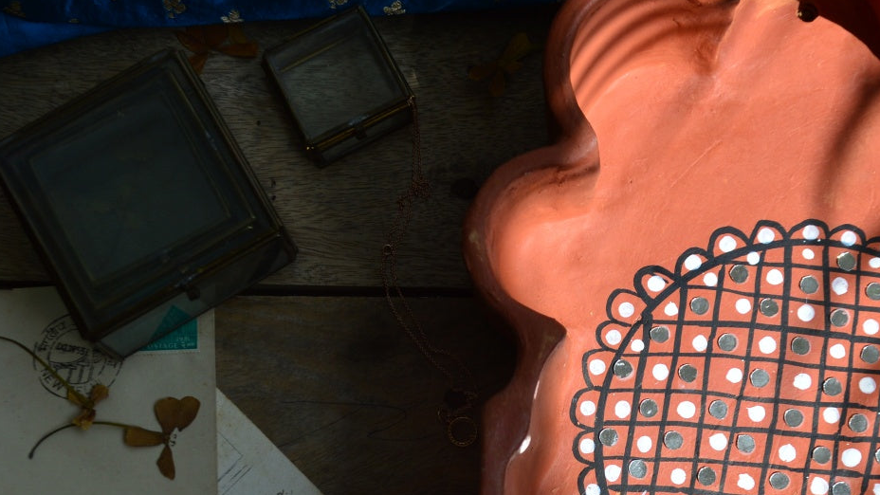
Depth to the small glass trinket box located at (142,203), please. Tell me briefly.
434 mm or so.

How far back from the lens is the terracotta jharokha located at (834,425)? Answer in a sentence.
The depth is 445 mm.

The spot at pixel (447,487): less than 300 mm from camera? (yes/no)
no

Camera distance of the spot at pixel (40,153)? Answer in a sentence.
The depth is 430 mm.

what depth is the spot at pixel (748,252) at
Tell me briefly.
About 448 mm from the camera.

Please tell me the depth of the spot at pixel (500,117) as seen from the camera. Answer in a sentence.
The depth is 473 mm.

